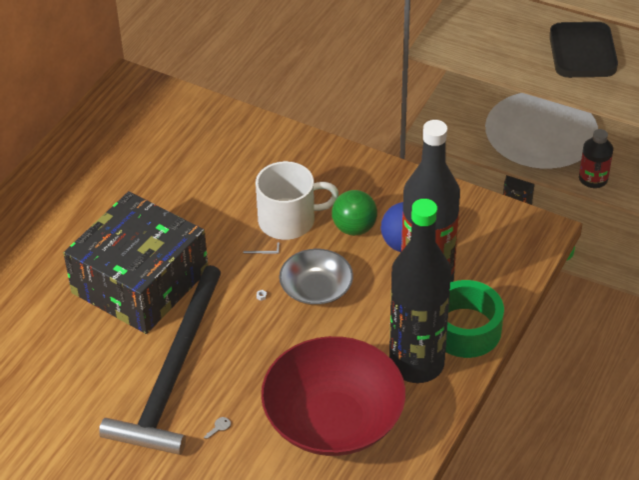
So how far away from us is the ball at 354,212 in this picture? Estimated at 7.2 feet.
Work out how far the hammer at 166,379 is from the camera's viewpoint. That's 6.7 feet.
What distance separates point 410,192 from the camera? I'd say 6.7 feet.
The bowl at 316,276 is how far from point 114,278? That's roughly 1.0 feet.
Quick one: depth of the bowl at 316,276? It's 7.2 feet away.
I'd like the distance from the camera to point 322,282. 7.2 feet.
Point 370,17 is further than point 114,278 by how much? Depth difference is 6.4 feet.
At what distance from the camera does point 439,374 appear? The camera is 6.8 feet from point 439,374.
